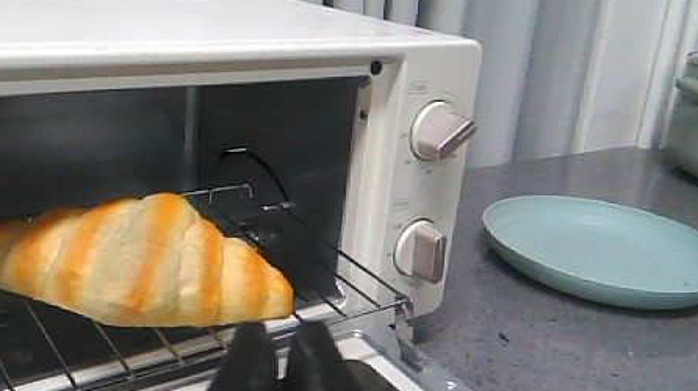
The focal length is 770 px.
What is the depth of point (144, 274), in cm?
34.1
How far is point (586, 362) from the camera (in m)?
0.509
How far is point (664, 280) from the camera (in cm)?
62.4
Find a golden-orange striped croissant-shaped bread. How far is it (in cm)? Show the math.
Position in the image: (130, 258)
Opposite edges: (129, 199), (129, 326)
Apparent size = 326 - 199 = 127 px
True size ≈ 6.1 cm
Depth = focal length · true size / apparent size = 770 · 6.1 / 127 = 37.0 cm
